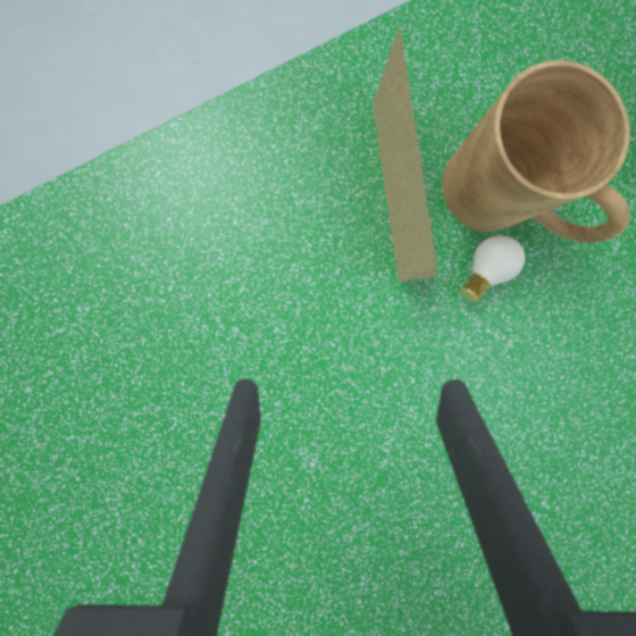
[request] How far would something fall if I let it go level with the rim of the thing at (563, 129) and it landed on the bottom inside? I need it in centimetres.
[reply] 7.6
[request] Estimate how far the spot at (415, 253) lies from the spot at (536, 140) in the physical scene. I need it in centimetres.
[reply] 12.0
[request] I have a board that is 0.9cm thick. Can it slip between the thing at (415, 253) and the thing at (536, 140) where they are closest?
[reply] Yes.
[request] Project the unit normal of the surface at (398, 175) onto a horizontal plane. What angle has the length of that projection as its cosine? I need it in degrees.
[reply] 0
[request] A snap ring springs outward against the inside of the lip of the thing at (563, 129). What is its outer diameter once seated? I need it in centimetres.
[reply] 6.7
